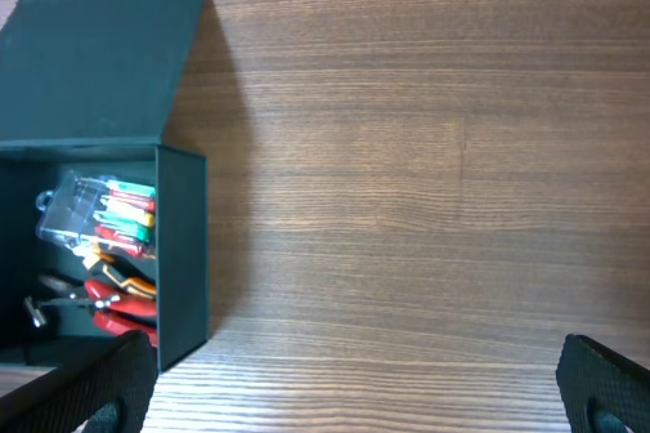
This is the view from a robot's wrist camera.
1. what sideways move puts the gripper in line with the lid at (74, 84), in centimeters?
Left: 24.7 centimeters
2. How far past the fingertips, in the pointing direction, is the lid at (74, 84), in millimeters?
About 292 millimeters
